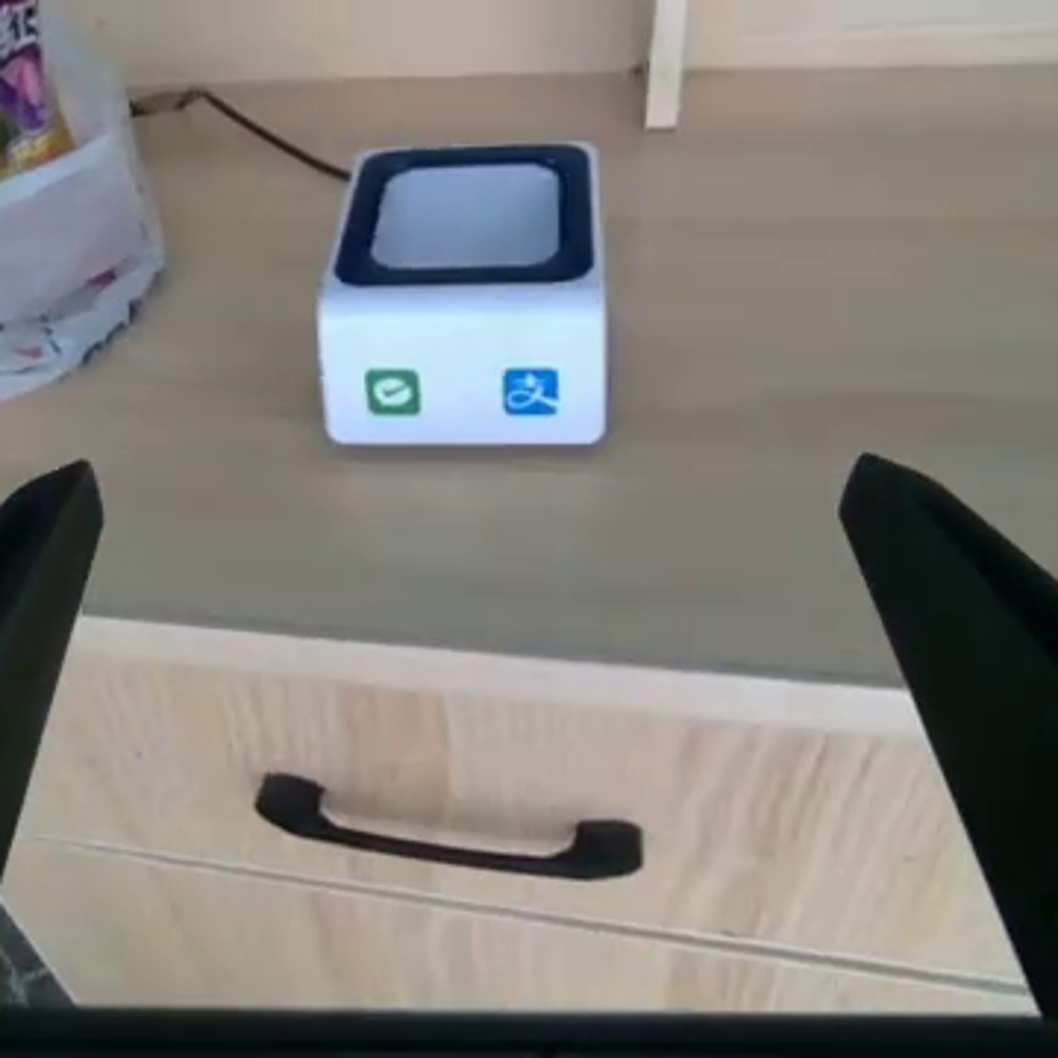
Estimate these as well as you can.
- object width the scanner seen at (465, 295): 9.6 centimetres.
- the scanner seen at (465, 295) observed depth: 32.9 centimetres.
